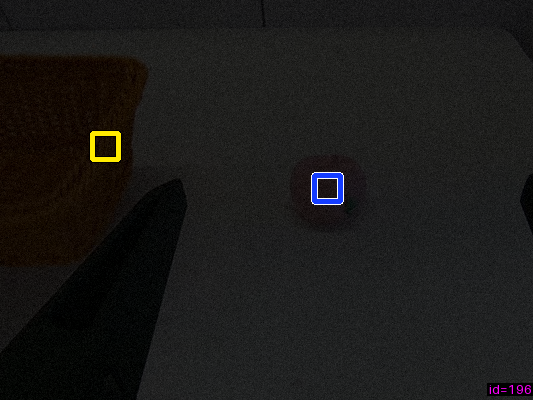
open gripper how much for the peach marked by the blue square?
6.4 centimeters

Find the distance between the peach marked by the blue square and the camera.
36.0 centimeters

